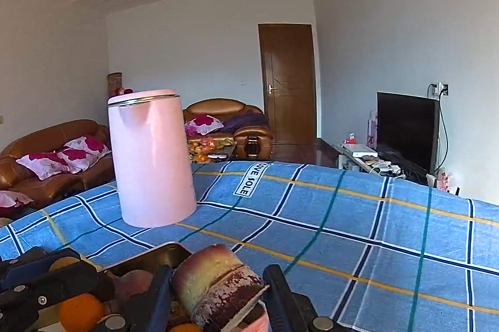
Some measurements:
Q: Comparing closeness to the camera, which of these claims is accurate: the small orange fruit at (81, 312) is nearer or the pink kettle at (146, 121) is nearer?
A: the small orange fruit is nearer
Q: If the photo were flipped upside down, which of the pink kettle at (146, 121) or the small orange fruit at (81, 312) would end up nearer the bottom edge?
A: the pink kettle
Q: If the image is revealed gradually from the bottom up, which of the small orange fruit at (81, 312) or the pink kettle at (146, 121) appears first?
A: the small orange fruit
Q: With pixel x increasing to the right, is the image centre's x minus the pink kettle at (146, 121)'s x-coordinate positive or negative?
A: positive
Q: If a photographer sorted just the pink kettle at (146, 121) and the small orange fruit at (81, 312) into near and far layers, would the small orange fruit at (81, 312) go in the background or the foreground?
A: the foreground
